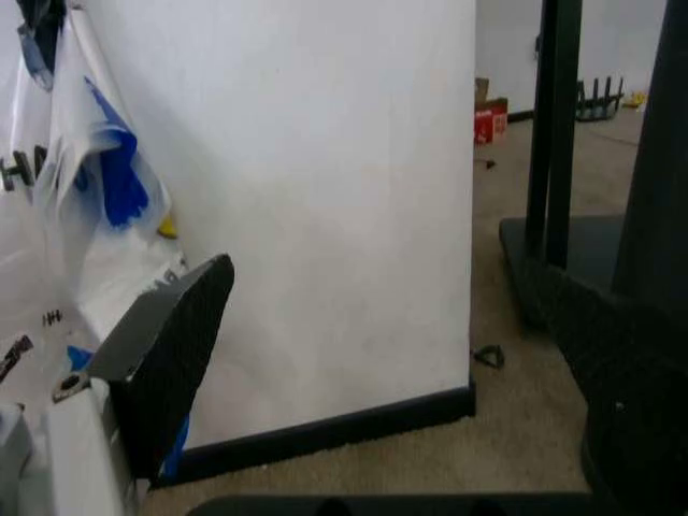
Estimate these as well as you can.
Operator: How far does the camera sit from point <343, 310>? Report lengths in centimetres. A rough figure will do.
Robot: Estimated at 56 cm.
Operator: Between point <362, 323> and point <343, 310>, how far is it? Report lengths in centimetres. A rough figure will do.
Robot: About 4 cm.
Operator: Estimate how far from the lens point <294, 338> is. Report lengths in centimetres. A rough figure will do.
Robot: It's roughly 56 cm from the lens.
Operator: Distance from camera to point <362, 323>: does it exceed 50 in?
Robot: No.
